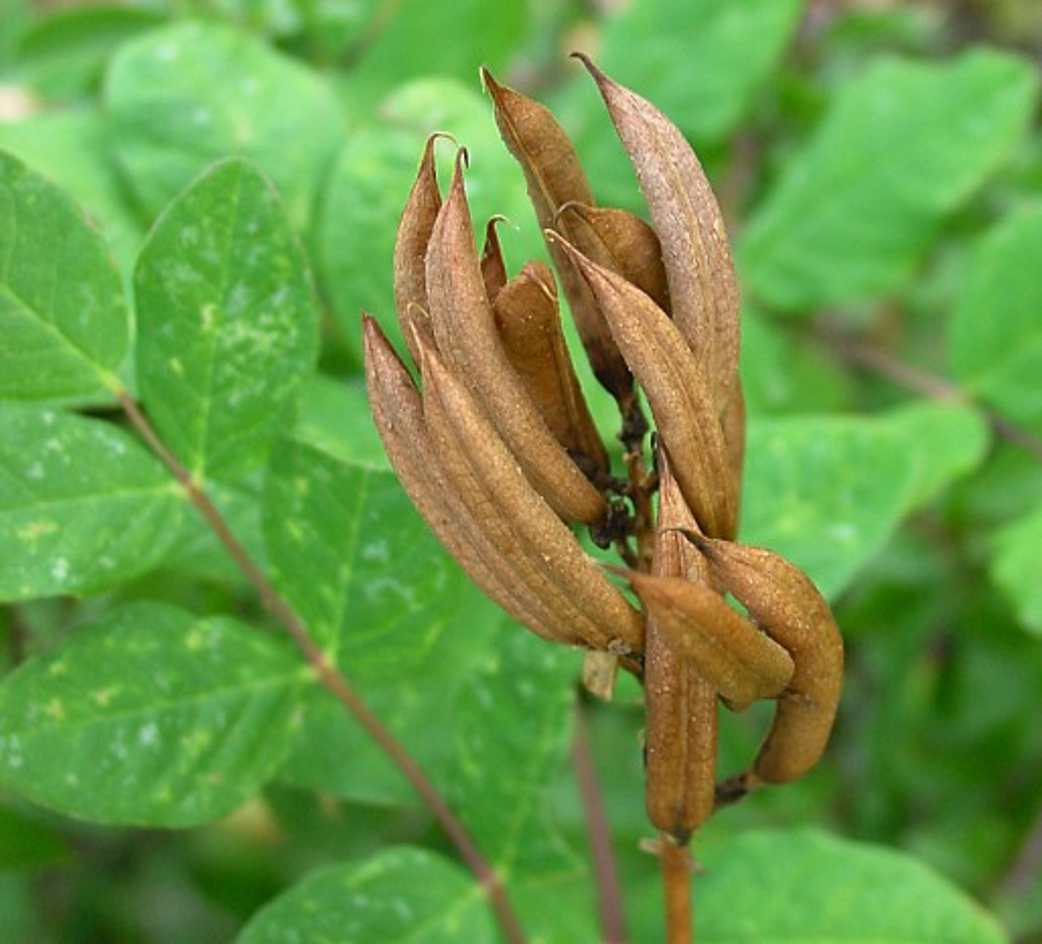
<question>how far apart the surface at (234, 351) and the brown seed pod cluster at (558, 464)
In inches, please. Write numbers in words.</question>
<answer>Two inches.</answer>
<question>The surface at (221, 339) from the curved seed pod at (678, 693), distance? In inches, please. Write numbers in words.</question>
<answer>Three inches.</answer>
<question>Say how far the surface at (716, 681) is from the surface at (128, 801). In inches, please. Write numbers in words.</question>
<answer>Three inches.</answer>
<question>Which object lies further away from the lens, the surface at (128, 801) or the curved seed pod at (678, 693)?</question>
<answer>The surface at (128, 801).</answer>
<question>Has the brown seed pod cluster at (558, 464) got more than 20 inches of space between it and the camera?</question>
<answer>Nope.</answer>
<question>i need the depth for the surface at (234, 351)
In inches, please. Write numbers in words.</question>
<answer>Nine inches.</answer>
